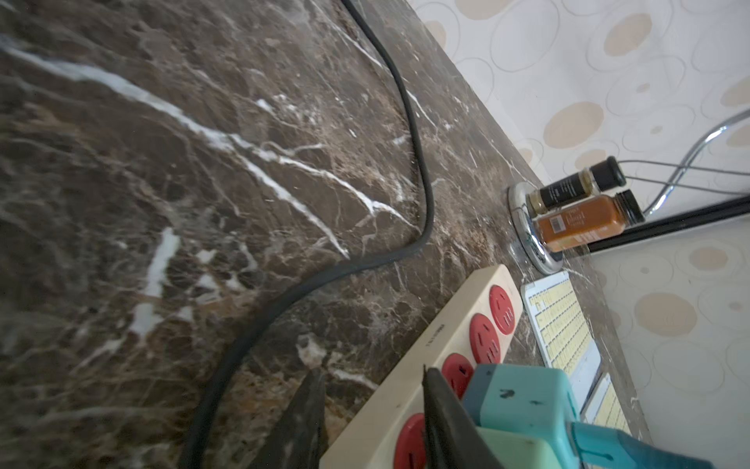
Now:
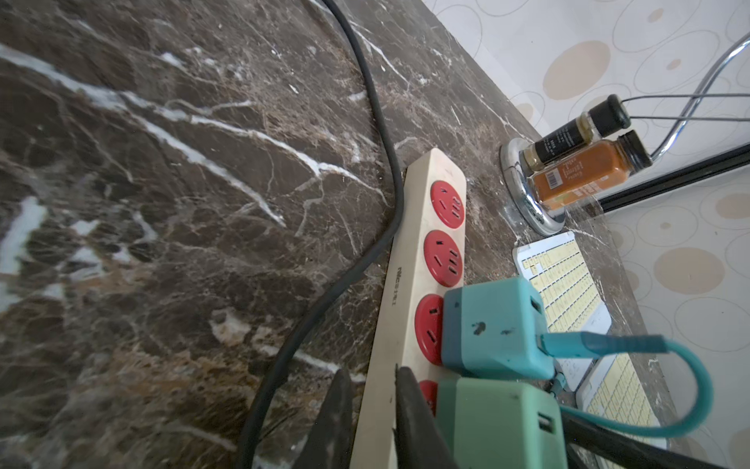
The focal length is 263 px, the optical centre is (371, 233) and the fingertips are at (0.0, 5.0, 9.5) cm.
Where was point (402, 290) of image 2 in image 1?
[438, 339]
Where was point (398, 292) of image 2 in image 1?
[434, 339]
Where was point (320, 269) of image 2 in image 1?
[376, 299]
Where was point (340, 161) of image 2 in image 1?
[387, 200]
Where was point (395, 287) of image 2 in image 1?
[434, 335]
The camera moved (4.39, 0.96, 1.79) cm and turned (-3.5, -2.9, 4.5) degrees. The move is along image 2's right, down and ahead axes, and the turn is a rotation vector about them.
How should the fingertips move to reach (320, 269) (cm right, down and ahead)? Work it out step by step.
In image 1: (376, 299)
Lens distortion: small
With the camera's turn undone = (376, 299) rotated by (3.5, 2.9, -4.5) degrees = (394, 281)
Parallax in x = 394 − 320 = 74 px
Pixels from centre = 394 − 371 = 23 px
Depth = (focal length × move right − pixels from centre × move ahead) / parallax = (263 × 4.39 − 23 × 1.79) / 74 = (1154.57 − 41.17) / 74 = 1113.4 / 74 = 15.0 cm
Right of the camera ≈ -2.9 cm
Down from the camera ≈ 1.9 cm
Offset = (right, down, depth) − fingertips = (-2.9, 1.9, 15.0) − (0.0, 5.0, 9.5) = (-2.9, -3.1, 5.5) cm
Between the fingers? no
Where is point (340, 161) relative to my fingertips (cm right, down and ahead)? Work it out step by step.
In image 1: (387, 200)
Lens distortion: small
With the camera's turn undone = (387, 200) rotated by (3.5, 2.9, -4.5) degrees = (397, 182)
Parallax in x = 397 − 340 = 57 px
Pixels from centre = 397 − 371 = 26 px
Depth = (focal length × move right − pixels from centre × move ahead) / parallax = (263 × 4.39 − 26 × 1.79) / 57 = (1154.57 − 46.54) / 57 = 1108.03 / 57 = 19.4 cm
Right of the camera ≈ -2.3 cm
Down from the camera ≈ -5.0 cm
Offset = (right, down, depth) − fingertips = (-2.3, -5.0, 19.4) − (0.0, 5.0, 9.5) = (-2.3, -10.0, 9.9) cm
Between the fingers? no
